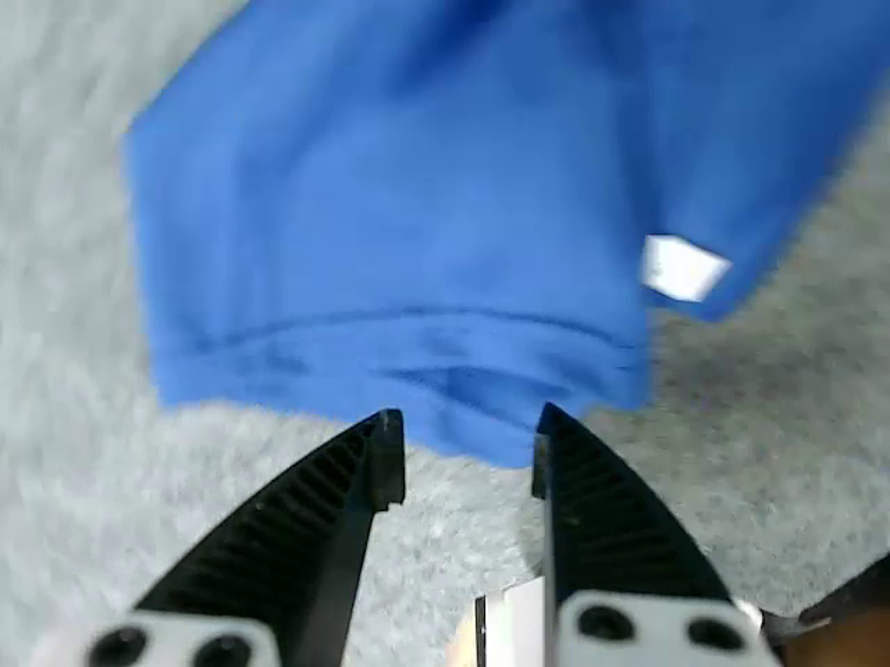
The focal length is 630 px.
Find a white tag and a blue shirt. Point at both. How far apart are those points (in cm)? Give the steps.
White tag: at (682, 267), depth ≈ 19.7 cm
Blue shirt: at (405, 250), depth ≈ 19.8 cm
Difference in the image plane ≈ 8.6 cm
Depth difference = 19.8 - 19.7 = 0.1 cm
Distance = √(difference in the image plane² + depth difference²) = √(8.6² + 0.1²) = 8.6 cm
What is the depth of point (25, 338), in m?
0.213
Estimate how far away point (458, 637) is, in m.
0.249
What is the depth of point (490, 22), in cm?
17.4
